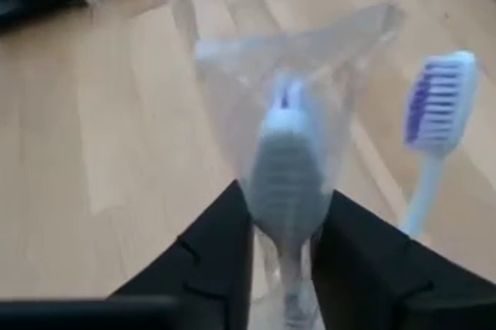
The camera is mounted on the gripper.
* **shift to point the fingers at the purple-bristled brush at pixel column 435, row 112:** Right by 5.1 cm, up by 0.8 cm.
* **fingertip plane to the purple-bristled brush at pixel column 435, row 112:** 4.2 cm.
